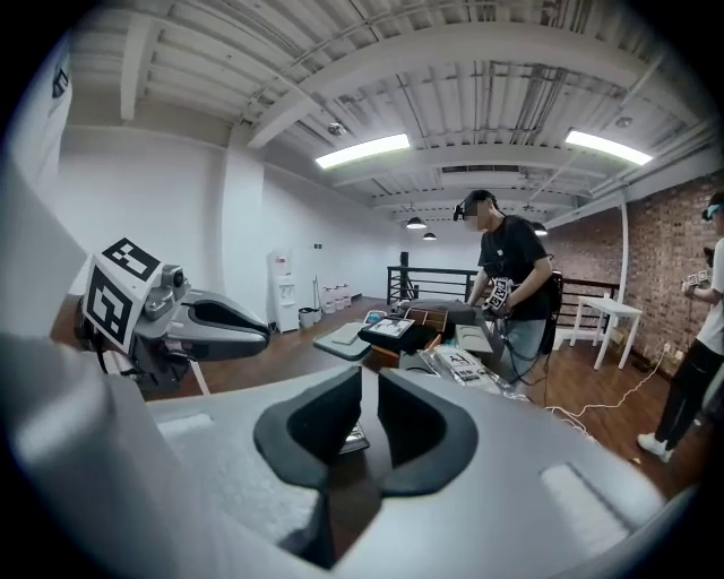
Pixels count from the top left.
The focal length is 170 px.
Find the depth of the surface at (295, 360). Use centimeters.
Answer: The camera is 58.8cm from the surface at (295, 360).
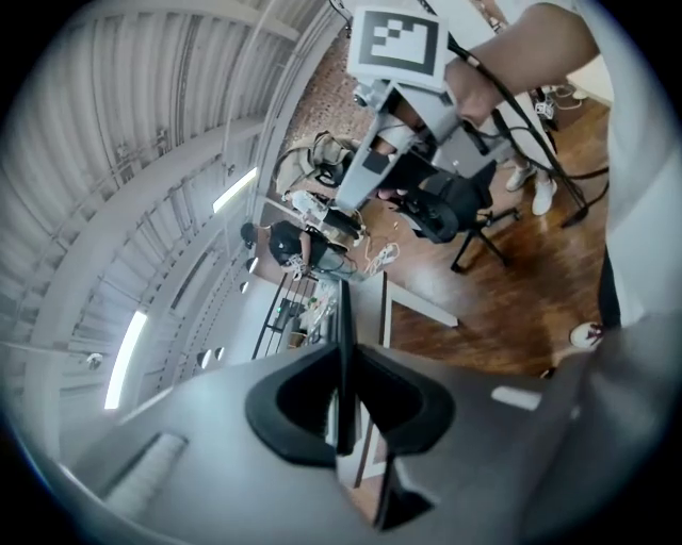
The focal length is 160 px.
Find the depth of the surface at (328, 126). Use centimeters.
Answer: The camera is 244.0cm from the surface at (328, 126).
